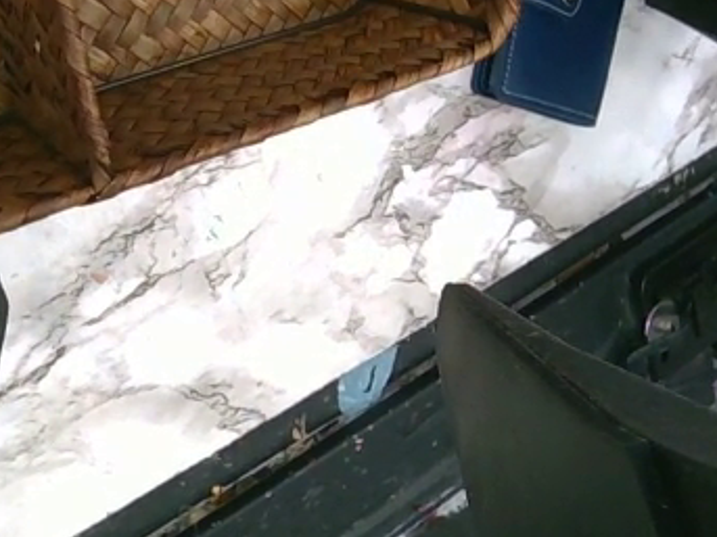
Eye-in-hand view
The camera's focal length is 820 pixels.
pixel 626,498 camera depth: 3in.
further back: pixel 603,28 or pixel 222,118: Pixel 603,28.
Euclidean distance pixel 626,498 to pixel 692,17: 15in.
